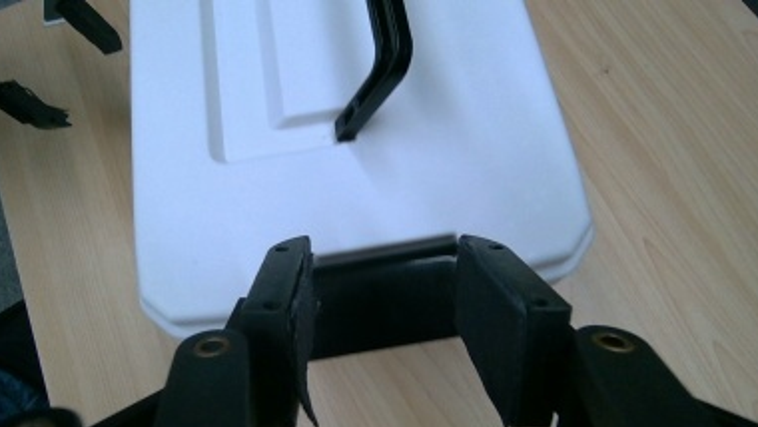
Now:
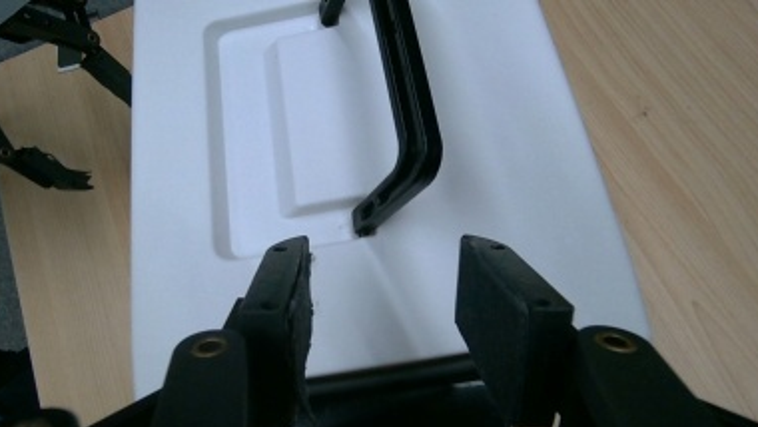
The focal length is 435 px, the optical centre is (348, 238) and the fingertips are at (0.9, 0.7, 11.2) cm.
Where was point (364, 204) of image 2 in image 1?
[344, 112]
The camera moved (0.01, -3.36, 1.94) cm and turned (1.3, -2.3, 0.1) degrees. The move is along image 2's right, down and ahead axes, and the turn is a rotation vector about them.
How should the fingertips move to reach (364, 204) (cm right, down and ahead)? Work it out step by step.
In image 1: (344, 112)
Lens distortion: small
With the camera's turn undone = (344, 112) rotated by (-1.3, 2.3, -0.1) degrees = (361, 123)
Parallax in y = 123 - 204 = -81 px
Pixels from centre = 123 - 238 = -115 px
Depth = (focal length * move down - pixels from centre * move ahead) / parallax = (435 * (-3.36) - (-115) * 1.94) / (-81) = (-1461.6 - (-223.1)) / (-81) = -1238.5 / (-81) = 15.3 cm
Right of the camera = (x - centre x) * depth / focal length = (364 - 348) * 15.3 / 435 = 0.6 cm
Down from the camera = (y - centre y) * depth / focal length = (204 - 238) * 15.3 / 435 = -1.2 cm
From the fingertips = (right, down, depth) - fingertips = (0.6, -1.2, 15.3) - (0.9, 0.7, 11.2) = (-0.3, -1.9, 4.1) cm
If I closed now, would that point be between the fingertips? no
